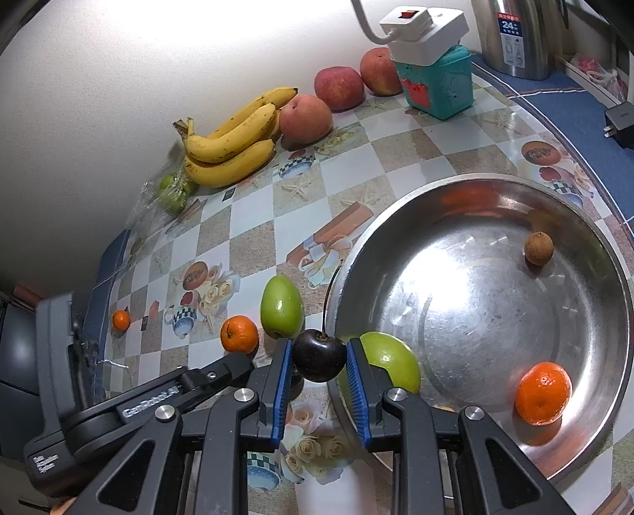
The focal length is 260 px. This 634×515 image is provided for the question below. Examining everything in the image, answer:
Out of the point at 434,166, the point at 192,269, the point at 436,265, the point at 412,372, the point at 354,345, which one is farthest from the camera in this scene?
the point at 192,269

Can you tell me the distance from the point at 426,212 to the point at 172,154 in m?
0.516

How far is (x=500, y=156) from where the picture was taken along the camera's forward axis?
202mm

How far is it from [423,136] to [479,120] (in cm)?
8.0

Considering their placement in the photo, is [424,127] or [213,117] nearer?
[424,127]

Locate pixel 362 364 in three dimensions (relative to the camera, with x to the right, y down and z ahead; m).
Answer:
(0.018, 0.042, 0.094)

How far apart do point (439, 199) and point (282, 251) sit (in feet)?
0.526

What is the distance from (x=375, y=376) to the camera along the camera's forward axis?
0.287ft

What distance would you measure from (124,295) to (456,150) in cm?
58.6

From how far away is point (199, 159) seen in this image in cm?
36.0

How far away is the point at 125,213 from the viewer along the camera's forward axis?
55.7cm

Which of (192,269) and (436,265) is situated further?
(192,269)

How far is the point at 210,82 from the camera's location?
360 mm

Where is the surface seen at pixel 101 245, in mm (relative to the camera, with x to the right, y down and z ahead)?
(-690, -56, 623)

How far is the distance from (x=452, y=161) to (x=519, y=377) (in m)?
0.204

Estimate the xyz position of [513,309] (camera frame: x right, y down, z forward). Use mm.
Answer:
(143, 34, 147)

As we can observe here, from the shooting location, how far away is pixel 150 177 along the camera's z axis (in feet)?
1.619

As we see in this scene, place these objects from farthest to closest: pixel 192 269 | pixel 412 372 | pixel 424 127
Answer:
pixel 192 269, pixel 424 127, pixel 412 372

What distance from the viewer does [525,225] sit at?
16.0 centimetres

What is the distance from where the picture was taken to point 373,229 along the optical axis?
0.628ft

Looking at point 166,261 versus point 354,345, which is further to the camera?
point 166,261

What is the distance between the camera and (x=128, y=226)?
432 millimetres

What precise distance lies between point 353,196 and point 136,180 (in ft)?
1.770
